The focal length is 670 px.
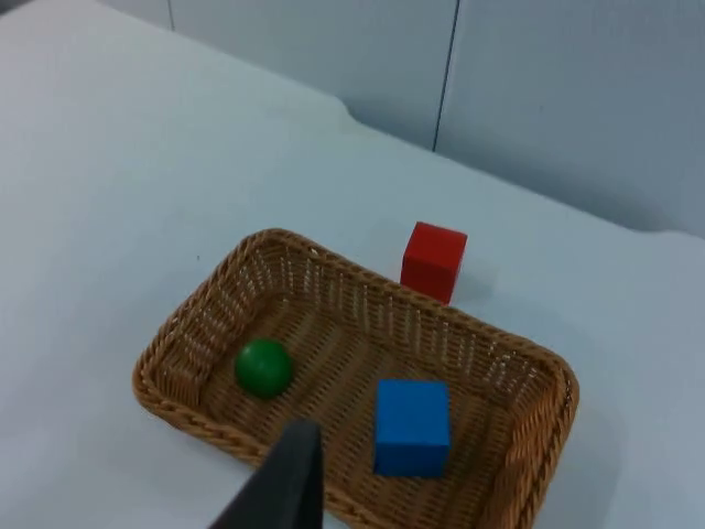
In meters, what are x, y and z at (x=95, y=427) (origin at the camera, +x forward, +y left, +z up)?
(0.521, 0.197, -0.111)

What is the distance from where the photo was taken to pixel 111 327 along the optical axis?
1.909 ft

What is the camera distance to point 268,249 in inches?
22.90

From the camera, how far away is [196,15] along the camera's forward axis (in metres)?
0.856

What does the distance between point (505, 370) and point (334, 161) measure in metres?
0.328

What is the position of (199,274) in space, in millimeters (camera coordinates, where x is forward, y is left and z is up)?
(626, 141, 8)

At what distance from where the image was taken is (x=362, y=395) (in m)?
0.543

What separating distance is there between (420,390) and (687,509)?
0.221 meters

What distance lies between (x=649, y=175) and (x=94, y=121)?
599 mm

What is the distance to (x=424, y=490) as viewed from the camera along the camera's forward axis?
1.609 feet

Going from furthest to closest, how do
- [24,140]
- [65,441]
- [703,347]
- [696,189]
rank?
[24,140]
[696,189]
[703,347]
[65,441]

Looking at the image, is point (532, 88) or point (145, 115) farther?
point (145, 115)

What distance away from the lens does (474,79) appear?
70.7cm

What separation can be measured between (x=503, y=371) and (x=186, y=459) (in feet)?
0.830

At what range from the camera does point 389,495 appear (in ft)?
1.598

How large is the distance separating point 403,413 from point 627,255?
33.7 centimetres

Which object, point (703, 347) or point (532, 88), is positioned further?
point (532, 88)

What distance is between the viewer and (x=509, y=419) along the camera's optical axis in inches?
20.97

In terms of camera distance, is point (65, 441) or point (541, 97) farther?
point (541, 97)

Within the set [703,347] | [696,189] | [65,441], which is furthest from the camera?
[696,189]

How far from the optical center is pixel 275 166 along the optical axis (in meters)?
0.732

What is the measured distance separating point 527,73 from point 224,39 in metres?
0.396

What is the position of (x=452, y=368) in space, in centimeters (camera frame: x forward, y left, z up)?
(55.2, -8.3, -7.0)
